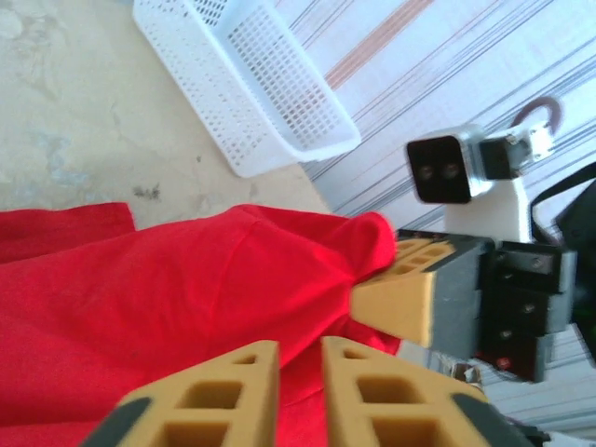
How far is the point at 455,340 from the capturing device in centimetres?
17.6

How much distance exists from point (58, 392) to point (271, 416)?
0.525ft

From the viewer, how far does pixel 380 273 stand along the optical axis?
180mm

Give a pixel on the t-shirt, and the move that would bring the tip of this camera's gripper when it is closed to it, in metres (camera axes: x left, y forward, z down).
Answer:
[186,279], offset (0.056, 0.092, -0.004)

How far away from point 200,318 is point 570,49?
0.601 metres

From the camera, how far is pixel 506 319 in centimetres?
18.4

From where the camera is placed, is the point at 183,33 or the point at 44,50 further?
the point at 183,33

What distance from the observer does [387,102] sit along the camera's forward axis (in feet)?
2.011

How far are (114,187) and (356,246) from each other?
261 mm

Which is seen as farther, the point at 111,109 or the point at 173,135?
the point at 173,135

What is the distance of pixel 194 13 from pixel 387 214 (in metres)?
0.454

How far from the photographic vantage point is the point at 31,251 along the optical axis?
260mm

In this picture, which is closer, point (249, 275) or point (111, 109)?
point (249, 275)

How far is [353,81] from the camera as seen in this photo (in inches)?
24.58

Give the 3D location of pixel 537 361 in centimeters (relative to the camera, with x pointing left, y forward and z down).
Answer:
(-11.6, 17.1, 6.7)

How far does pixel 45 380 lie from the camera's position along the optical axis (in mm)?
180

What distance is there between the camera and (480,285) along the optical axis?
0.634 feet

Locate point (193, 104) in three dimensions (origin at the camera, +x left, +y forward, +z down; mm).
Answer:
(134, 480, -154)
